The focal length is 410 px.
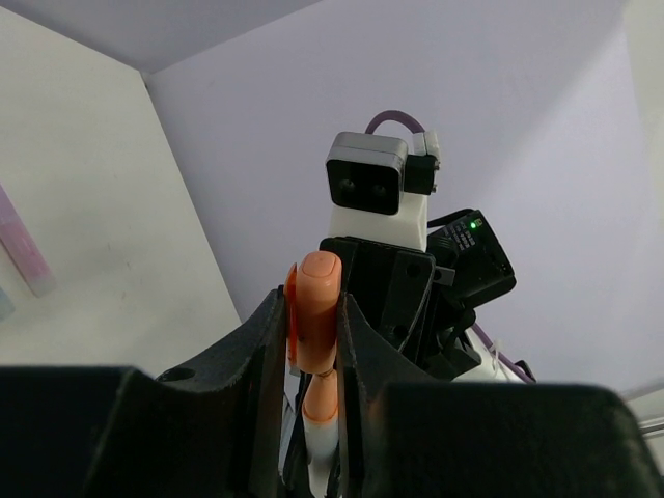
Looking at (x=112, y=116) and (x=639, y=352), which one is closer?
(x=112, y=116)

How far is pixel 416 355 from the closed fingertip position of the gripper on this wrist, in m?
0.103

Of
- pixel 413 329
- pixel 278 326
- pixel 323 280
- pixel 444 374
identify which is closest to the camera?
pixel 278 326

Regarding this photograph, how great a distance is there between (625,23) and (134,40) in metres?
0.868

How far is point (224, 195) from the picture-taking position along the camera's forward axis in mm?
835

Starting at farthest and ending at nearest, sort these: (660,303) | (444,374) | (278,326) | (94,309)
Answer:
(660,303) > (94,309) > (444,374) > (278,326)

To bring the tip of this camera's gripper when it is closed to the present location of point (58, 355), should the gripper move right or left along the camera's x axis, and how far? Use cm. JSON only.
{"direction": "left", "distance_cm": 25.5}

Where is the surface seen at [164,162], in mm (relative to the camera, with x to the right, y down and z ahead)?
(-297, -160, 724)

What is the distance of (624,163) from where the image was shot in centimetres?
77.6

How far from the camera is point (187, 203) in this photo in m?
0.758

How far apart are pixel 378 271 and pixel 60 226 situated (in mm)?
387

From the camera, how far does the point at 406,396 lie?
0.109 ft

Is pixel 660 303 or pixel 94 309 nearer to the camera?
pixel 94 309

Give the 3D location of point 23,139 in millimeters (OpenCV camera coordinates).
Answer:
(-327, -119, 427)

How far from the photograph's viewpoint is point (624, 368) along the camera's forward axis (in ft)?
2.806

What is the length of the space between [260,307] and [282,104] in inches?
29.25

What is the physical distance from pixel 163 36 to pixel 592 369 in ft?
3.477

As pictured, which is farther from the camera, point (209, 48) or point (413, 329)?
point (209, 48)

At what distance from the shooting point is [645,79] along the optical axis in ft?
2.483

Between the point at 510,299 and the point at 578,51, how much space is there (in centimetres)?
48.9

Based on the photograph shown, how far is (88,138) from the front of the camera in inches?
21.07

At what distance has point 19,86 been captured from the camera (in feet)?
1.462

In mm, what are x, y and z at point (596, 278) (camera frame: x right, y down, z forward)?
(543, 55, 822)

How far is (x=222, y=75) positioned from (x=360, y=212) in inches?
26.55

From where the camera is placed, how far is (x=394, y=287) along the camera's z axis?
0.215 meters

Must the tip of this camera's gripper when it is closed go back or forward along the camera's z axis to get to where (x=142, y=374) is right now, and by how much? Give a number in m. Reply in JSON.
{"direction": "back", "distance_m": 0.114}

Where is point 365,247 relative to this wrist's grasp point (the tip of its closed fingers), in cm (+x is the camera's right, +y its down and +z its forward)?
(2.6, -2.0, 8.1)
